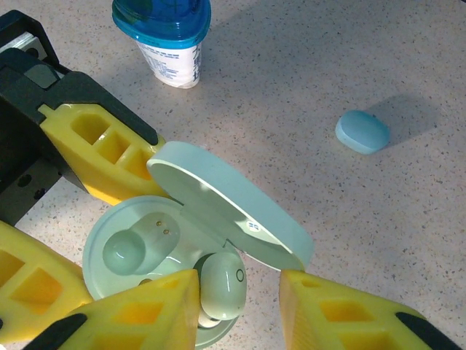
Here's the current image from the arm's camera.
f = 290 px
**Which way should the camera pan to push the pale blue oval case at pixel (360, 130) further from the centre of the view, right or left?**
Left

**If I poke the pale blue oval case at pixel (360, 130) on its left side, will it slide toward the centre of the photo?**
No

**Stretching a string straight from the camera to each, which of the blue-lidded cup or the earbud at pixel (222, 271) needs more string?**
The blue-lidded cup

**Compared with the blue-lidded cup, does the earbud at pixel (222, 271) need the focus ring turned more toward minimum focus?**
Yes

